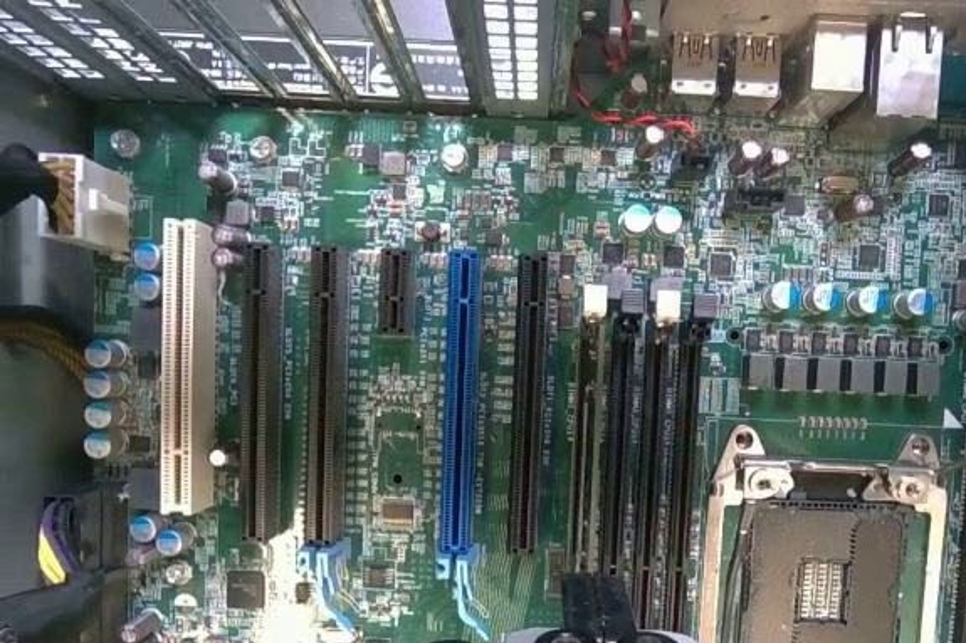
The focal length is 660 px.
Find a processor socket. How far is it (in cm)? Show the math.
Location: (830, 578)
Edge pixels: (703, 559), (940, 569)
Size in pixels = √((940 − 703)² + (569 − 559)²) = 237 px
Physical size ≈ 7.6 cm
Distance = focal length × physical size ÷ size in pixels = 660 × 7.6 ÷ 237 = 21.2 cm
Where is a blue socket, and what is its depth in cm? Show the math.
Location: (459, 405)
Edge pixels: (455, 556), (466, 251)
Size in pixels = √((466 − 455)² + (556 − 251)²) = 305 px
Physical size ≈ 9.0 cm
Distance = focal length × physical size ÷ size in pixels = 660 × 9.0 ÷ 305 = 19.5 cm
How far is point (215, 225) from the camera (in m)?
0.19
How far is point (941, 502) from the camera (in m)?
0.21
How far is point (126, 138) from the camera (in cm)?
19.5
